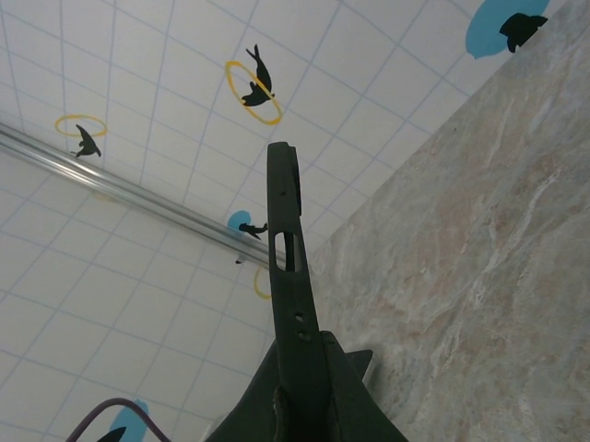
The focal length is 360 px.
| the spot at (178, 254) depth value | 712 mm |
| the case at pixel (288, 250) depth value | 100 mm |
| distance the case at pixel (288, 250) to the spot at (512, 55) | 416 mm |
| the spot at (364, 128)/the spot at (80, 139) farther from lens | the spot at (80, 139) |
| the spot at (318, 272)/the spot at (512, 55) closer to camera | the spot at (512, 55) |
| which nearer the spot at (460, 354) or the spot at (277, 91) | the spot at (460, 354) |
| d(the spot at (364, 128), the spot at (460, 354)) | 342 mm |
